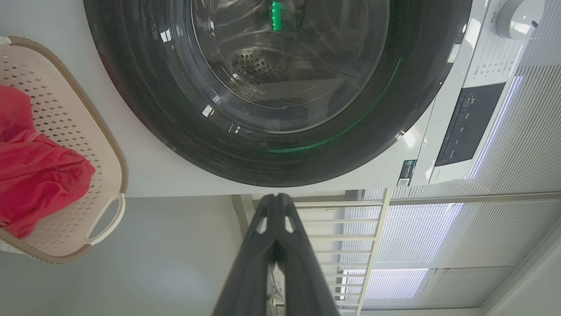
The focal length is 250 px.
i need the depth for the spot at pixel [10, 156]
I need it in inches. 10.7 inches
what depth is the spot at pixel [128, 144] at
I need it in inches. 17.6 inches
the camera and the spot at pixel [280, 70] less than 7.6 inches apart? No
